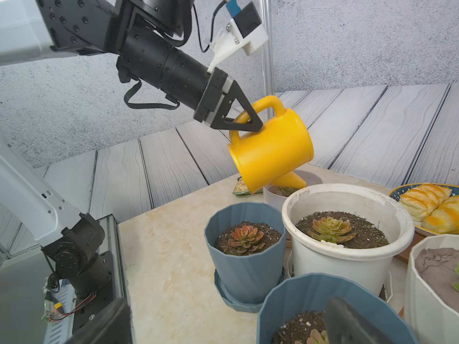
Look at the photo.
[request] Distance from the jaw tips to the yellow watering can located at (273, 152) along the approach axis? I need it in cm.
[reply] 24.1cm.
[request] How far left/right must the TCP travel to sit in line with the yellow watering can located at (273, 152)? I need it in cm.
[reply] 6.6cm to the right.
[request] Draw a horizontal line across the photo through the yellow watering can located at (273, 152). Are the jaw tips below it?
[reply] Yes.
